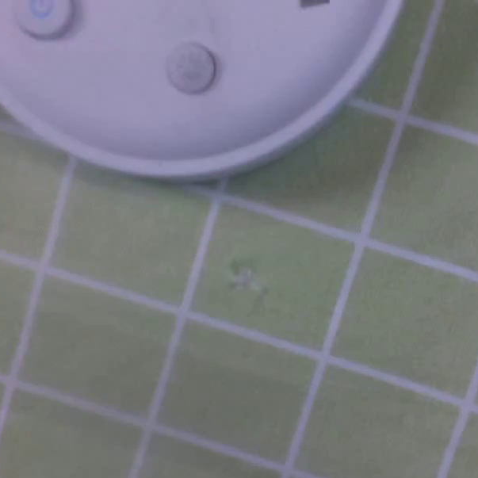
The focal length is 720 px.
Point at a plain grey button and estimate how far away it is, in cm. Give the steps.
Pixel: (191, 58)
Edge pixels: (192, 42), (192, 93)
Size in the image = 93 − 42 = 51 px
Actual size ≈ 1.3 cm
Depth = focal length × actual size ÷ size in the image = 720 × 1.3 ÷ 51 = 18.4 cm
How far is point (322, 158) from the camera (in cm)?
22.8
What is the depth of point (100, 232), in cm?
23.2
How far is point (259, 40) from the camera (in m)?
0.194
